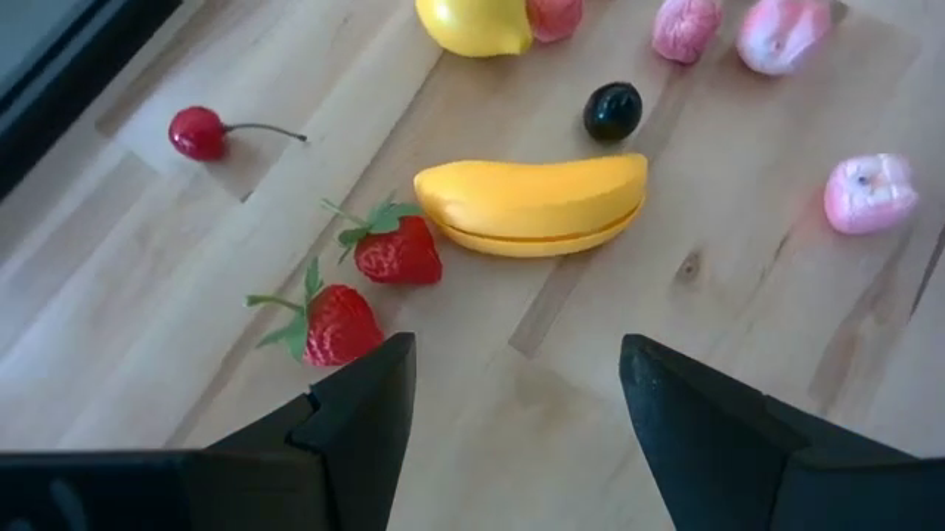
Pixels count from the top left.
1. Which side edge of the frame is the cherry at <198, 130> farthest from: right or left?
Right
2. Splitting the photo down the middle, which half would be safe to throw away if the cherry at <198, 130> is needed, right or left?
Right
